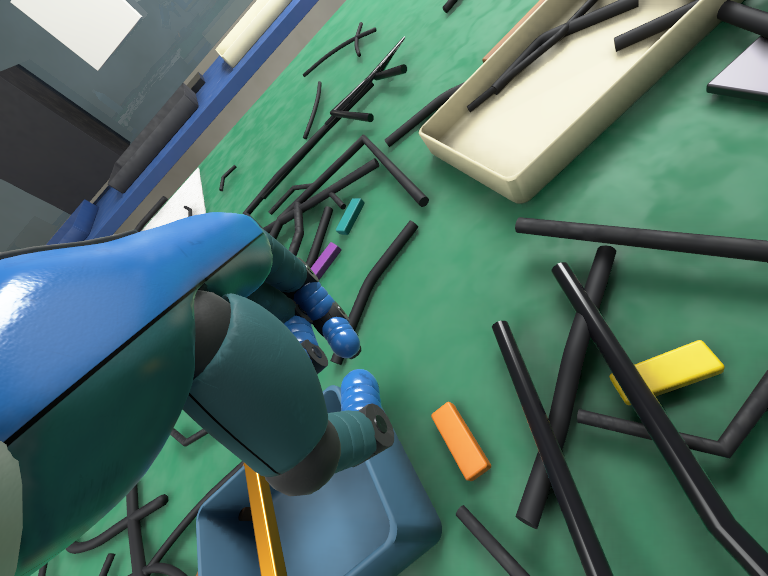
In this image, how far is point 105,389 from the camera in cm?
5.3

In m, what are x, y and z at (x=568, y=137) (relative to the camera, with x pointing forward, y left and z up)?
(0.286, -0.148, 0.120)

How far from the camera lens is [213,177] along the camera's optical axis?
2.895 feet

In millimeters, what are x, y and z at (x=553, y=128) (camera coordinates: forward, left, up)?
(331, -157, 147)

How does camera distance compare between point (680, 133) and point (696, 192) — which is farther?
point (680, 133)

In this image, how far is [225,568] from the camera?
0.876ft

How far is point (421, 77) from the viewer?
0.523 meters

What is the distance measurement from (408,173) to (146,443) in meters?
0.413

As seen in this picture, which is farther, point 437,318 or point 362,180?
point 362,180

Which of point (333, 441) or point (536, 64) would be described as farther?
point (536, 64)

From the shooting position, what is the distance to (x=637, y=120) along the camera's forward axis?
290 mm

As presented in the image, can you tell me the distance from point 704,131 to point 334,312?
0.293m

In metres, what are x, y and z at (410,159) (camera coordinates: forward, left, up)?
(0.444, -0.033, 0.159)

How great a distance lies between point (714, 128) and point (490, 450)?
0.274 m

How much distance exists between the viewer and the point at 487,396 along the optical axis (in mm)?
256

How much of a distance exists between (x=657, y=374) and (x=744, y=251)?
0.079 metres

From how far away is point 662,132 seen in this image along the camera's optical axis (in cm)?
27.3

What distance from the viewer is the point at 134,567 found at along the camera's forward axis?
358 mm

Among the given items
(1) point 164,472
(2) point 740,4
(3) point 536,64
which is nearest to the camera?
(2) point 740,4

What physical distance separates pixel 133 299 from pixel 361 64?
746 millimetres

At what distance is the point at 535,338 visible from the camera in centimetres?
25.5

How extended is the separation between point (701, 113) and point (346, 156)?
374 millimetres

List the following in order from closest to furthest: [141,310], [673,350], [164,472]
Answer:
[141,310] < [673,350] < [164,472]
